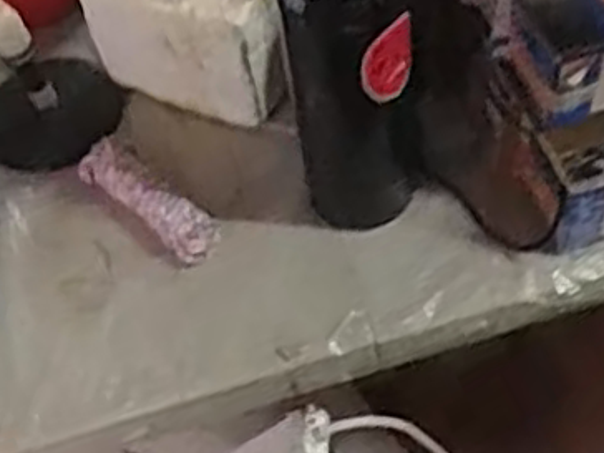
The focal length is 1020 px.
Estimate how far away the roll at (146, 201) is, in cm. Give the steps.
Edges: (89, 151), (209, 251)
Real span ≈ 11.3 cm
Span in pixels = √((209 − 89)² + (251 − 151)²) = 156 px
Distance = focal length × real span ÷ span in pixels = 1020 × 11.3 ÷ 156 = 73.9 cm
